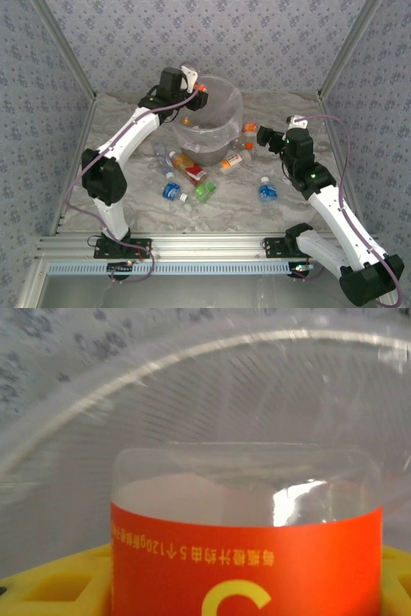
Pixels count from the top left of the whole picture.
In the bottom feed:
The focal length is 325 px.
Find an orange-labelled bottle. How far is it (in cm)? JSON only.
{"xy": [247, 568], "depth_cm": 5.2}
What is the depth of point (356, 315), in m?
0.602
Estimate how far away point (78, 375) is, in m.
0.371
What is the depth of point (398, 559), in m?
0.076
